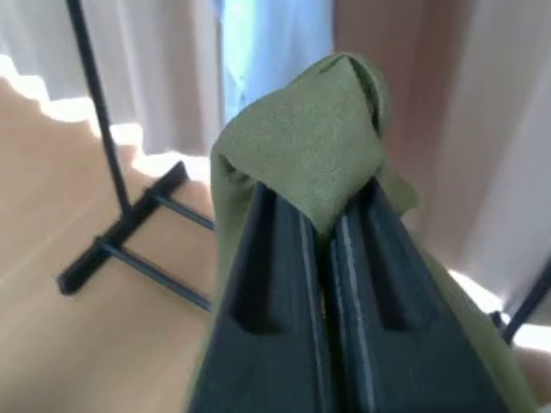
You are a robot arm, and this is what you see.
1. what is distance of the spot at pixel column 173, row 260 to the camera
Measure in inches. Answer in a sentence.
In this image, the depth of the spot at pixel column 173, row 260 is roughly 41.9 inches.
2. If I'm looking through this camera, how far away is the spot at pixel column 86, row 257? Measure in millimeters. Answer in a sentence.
The spot at pixel column 86, row 257 lies at roughly 1049 millimeters from the camera.
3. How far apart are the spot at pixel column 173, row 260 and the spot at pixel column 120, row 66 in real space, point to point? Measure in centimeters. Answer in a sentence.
The vector from the spot at pixel column 173, row 260 to the spot at pixel column 120, row 66 has a length of 40.4 centimeters.
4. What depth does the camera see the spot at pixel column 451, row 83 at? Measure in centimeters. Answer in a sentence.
The spot at pixel column 451, row 83 has a depth from the camera of 76.4 centimeters.
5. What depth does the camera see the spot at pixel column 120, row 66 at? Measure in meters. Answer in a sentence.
Measured from the camera, the spot at pixel column 120, row 66 is 1.067 meters away.
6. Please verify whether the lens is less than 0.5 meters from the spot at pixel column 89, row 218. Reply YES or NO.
NO
